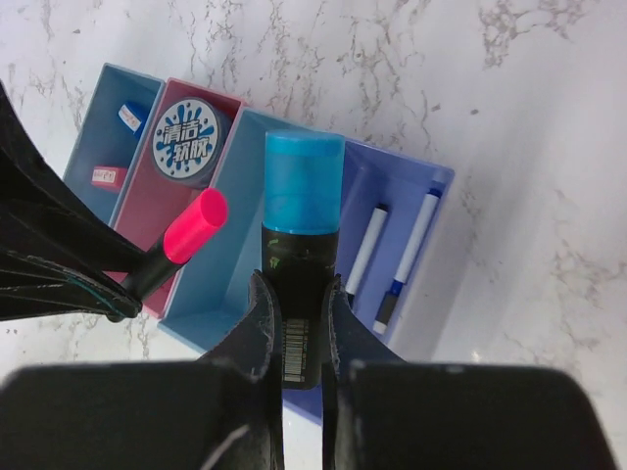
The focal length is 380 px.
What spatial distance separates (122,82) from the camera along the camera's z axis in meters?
0.335

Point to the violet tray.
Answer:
(431, 186)

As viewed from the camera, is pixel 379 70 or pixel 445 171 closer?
pixel 445 171

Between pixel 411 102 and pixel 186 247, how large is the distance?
0.211 m

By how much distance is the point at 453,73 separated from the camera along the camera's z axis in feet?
0.946

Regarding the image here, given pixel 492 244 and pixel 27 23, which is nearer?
pixel 492 244

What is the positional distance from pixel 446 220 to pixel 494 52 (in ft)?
0.423

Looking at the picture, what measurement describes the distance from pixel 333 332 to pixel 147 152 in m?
0.259

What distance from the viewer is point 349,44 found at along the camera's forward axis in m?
0.319

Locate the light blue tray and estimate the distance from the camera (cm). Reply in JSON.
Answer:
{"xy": [230, 264], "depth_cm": 32.7}

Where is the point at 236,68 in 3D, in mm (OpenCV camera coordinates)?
(-70, -157, 357)

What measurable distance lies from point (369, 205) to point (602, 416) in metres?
0.204

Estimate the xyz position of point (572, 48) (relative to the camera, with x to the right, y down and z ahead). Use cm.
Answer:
(18.0, -12.9, 26.2)

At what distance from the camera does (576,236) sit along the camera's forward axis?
252mm

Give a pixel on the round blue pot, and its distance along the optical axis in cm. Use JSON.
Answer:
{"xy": [189, 142], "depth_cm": 27.5}

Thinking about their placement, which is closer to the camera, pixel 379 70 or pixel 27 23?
pixel 379 70

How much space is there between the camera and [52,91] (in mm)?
443

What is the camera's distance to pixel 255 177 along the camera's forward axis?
0.311 metres

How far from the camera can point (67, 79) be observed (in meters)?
0.436

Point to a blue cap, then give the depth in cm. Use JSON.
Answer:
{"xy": [304, 196], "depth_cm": 11.9}

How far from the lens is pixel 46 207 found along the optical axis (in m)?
0.182
